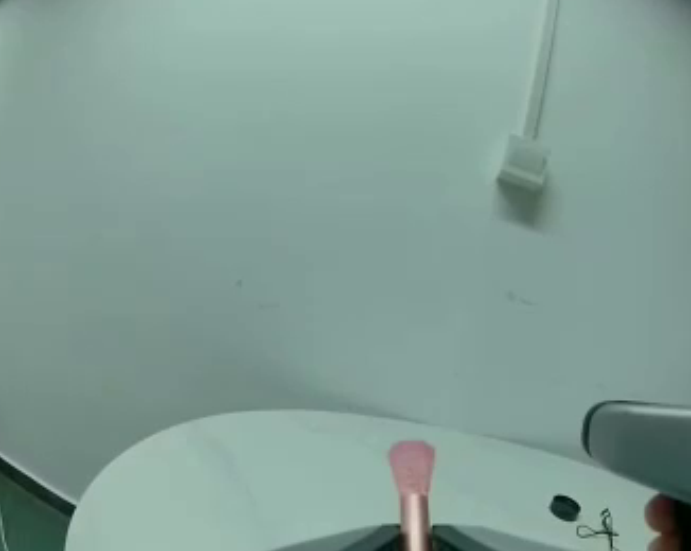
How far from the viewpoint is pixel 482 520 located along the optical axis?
0.322m

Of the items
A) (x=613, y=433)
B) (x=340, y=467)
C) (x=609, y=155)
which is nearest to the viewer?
(x=613, y=433)

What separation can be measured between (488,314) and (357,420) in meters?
0.343

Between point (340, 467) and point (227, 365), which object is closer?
point (340, 467)

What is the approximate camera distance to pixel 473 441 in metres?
0.553

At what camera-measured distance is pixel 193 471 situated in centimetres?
36.4

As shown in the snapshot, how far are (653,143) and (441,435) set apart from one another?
0.820 metres

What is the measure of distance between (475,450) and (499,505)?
16.9 cm

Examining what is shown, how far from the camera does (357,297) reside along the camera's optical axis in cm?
64.6

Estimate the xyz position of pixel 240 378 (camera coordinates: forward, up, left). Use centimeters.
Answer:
(69.0, -21.8, 24.0)

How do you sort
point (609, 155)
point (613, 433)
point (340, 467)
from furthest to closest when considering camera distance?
point (609, 155) → point (340, 467) → point (613, 433)

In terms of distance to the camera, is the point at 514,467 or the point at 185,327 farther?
the point at 185,327

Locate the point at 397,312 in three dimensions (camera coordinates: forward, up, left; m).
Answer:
(0.630, -0.072, -0.102)

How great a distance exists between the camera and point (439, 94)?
0.624 metres

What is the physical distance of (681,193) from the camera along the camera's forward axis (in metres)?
0.513

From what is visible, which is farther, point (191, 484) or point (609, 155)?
point (609, 155)

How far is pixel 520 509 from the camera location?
34.6 cm

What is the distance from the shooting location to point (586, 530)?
28.8 centimetres

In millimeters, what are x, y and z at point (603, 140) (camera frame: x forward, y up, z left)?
(556, 325, -517)

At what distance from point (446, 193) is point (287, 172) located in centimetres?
31.7

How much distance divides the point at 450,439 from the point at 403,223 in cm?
44.4

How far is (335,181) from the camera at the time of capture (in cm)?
65.8

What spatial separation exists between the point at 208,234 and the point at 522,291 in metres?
0.666
